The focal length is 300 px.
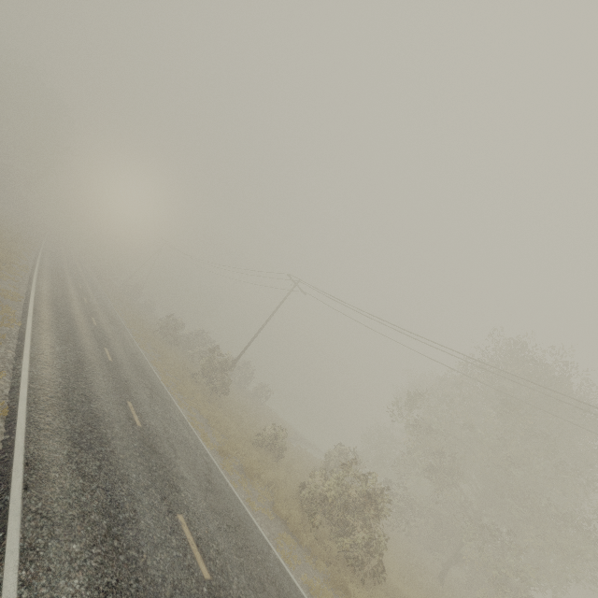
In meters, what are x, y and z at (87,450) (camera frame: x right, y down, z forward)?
(-5.41, 3.88, 7.64)

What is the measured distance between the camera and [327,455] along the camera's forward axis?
71.8 feet

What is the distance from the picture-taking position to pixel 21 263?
73.2 ft

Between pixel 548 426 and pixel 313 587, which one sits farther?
pixel 548 426

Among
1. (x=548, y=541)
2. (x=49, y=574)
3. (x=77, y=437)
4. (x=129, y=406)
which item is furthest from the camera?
(x=548, y=541)

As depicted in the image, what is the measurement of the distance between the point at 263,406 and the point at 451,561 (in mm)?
23903

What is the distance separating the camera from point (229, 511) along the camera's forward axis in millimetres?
9539

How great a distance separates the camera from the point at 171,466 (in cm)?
957

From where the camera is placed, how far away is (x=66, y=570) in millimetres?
4754

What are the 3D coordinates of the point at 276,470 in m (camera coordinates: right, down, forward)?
(-1.31, 9.78, 17.06)

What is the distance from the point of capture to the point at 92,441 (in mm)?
8102

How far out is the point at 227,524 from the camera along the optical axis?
8.76 m

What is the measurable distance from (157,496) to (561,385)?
21.2 meters

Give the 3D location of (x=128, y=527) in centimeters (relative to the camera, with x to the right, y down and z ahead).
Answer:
(-357, 478, 625)

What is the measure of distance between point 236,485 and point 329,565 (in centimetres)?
459

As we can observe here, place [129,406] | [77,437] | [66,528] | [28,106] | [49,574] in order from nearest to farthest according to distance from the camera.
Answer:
[49,574] < [66,528] < [77,437] < [129,406] < [28,106]

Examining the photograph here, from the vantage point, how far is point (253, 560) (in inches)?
318

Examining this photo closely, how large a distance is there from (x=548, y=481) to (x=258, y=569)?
16320 mm

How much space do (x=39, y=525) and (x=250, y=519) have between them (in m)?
6.76

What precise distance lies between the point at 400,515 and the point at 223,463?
1479cm

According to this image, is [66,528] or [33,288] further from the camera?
[33,288]

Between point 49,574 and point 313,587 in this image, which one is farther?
point 313,587
